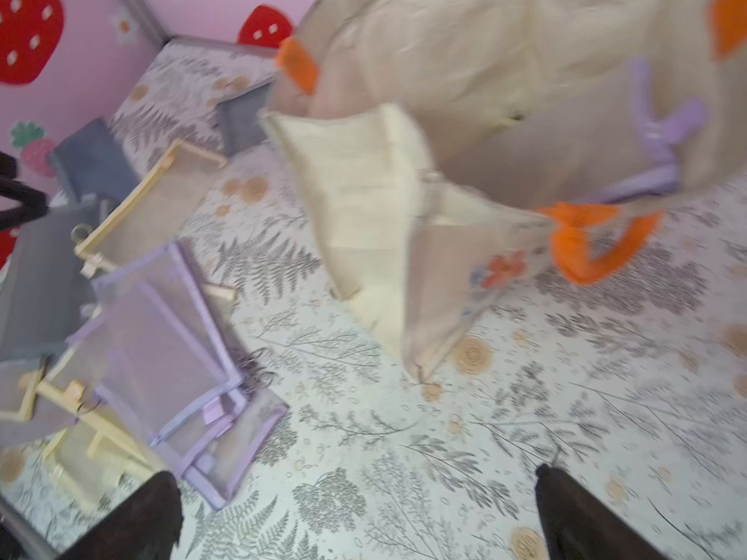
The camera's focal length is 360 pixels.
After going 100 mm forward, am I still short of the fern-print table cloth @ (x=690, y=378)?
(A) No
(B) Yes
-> (B)
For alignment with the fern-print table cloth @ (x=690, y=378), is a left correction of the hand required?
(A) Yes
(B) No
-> (B)
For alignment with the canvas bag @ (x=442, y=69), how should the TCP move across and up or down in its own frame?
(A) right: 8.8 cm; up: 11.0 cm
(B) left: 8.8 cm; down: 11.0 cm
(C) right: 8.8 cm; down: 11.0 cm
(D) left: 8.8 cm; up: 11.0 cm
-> (A)
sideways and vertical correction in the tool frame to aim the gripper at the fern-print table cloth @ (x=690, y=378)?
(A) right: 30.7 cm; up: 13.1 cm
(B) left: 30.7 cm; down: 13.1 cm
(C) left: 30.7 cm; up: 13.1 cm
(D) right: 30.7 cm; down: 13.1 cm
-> (D)
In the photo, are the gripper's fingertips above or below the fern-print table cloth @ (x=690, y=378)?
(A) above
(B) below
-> (B)
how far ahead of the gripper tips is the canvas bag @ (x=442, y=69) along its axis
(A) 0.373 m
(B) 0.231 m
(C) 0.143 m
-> (A)
